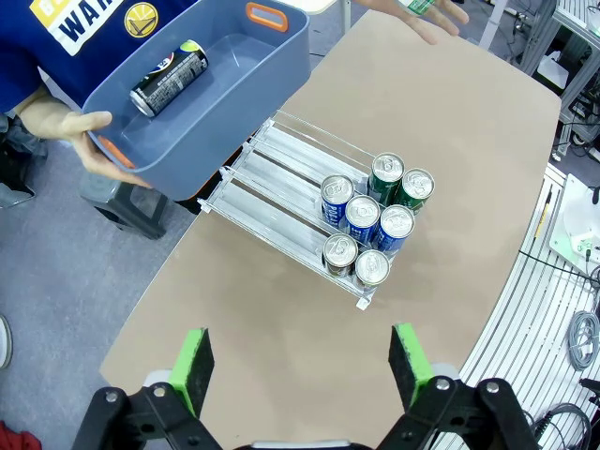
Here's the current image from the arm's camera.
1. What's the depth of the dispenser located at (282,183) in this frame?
It's roughly 67 cm from the lens.
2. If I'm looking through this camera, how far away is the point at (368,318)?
About 59 cm.
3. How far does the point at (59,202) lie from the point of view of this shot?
Depth: 176 cm.
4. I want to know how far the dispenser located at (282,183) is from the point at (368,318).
~31 cm
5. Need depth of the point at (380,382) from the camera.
55 cm from the camera.
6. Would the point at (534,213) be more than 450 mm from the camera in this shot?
Yes
